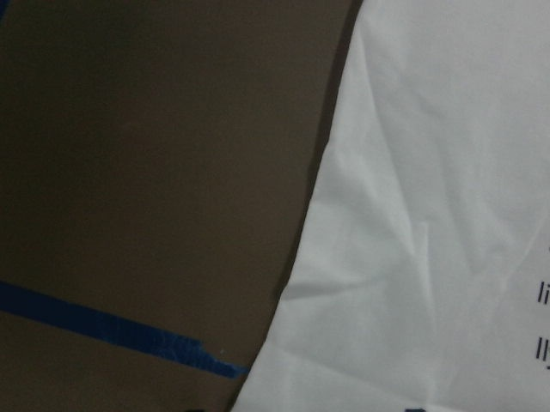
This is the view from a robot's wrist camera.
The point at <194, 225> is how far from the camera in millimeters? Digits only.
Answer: 158
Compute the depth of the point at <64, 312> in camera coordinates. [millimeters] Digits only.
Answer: 149
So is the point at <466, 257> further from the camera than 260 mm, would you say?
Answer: Nope.
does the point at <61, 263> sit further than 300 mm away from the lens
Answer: Nope.
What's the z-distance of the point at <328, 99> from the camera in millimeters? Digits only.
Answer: 169
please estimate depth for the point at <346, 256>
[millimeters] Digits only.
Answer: 161
